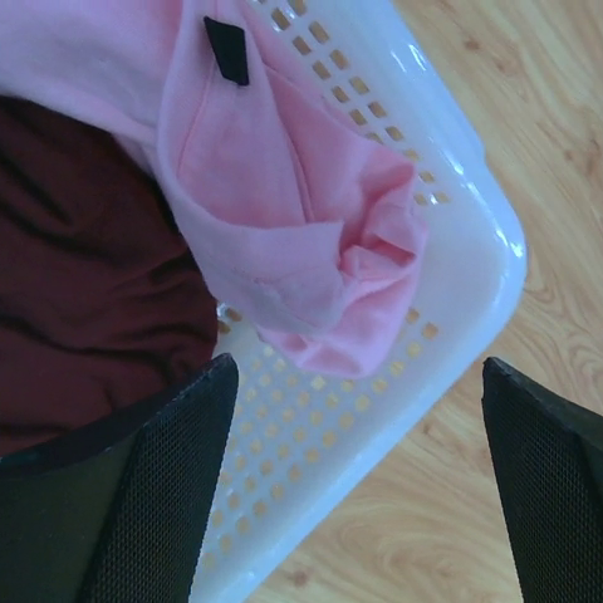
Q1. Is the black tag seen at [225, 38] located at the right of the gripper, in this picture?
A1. no

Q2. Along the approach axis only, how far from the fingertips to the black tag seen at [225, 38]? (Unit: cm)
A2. 6.2 cm

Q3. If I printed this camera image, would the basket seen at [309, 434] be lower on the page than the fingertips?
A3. yes

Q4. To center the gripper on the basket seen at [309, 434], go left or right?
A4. left

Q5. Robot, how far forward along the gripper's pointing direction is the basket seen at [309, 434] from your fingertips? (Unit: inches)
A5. 0.5 in

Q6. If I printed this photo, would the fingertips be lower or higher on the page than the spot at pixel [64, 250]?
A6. lower

